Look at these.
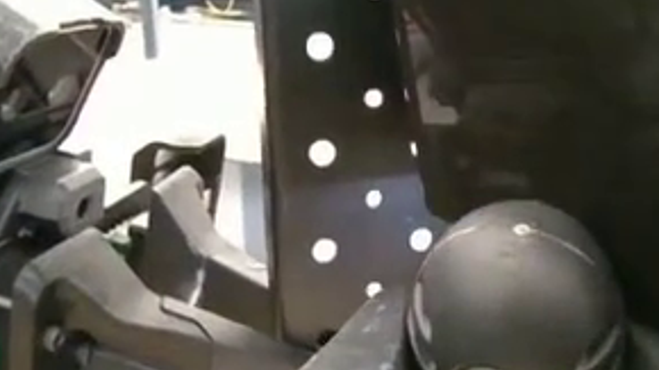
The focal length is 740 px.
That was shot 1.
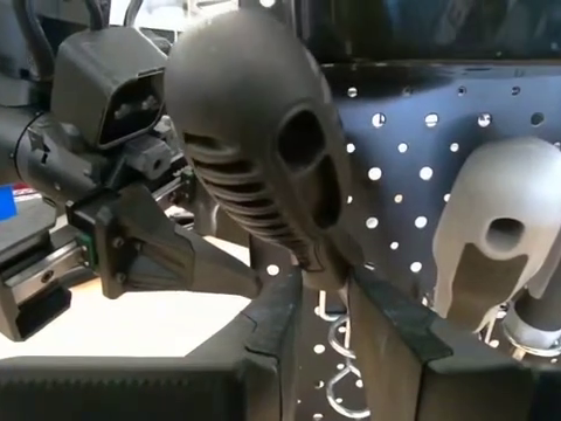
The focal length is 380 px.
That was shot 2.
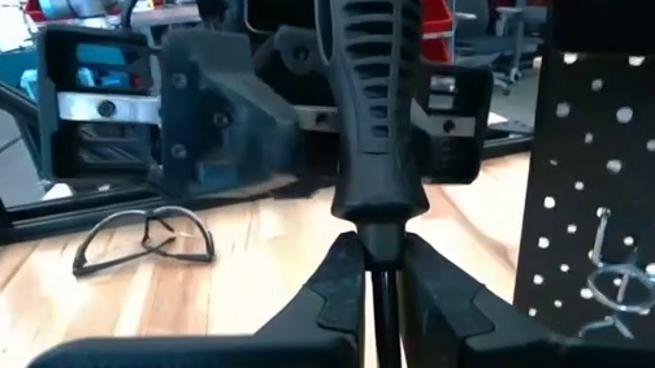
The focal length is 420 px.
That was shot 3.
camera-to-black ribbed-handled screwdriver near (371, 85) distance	3.8 inches.
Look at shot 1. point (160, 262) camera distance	9.3 inches.
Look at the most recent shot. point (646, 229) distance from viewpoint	7.8 inches.
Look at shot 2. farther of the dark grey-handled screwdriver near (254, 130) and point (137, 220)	Point (137, 220).
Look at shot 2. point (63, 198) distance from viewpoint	8.1 inches.
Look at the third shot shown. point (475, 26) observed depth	138.2 inches.
